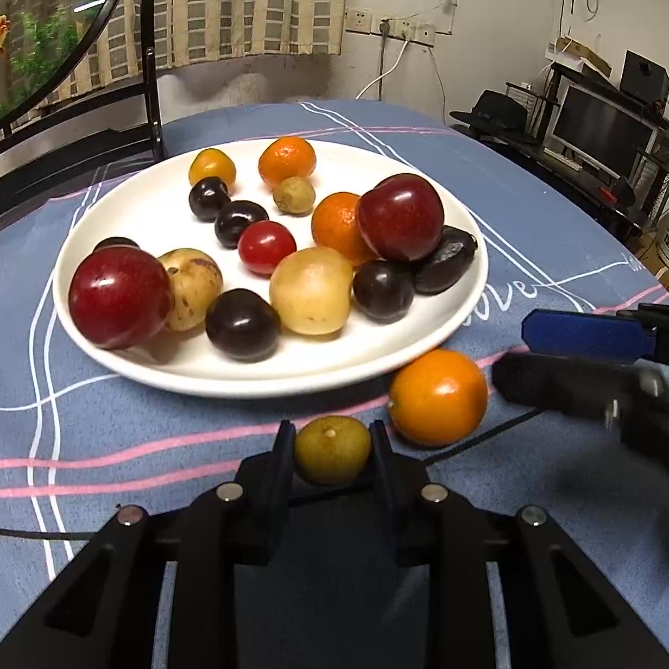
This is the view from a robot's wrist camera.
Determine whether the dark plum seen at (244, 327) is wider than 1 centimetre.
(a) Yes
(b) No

a

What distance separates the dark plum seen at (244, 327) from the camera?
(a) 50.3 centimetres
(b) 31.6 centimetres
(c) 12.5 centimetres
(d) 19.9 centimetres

c

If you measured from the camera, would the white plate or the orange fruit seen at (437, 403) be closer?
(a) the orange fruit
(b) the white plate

a

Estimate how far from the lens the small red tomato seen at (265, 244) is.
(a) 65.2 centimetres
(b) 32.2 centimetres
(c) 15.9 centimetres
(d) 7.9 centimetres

c

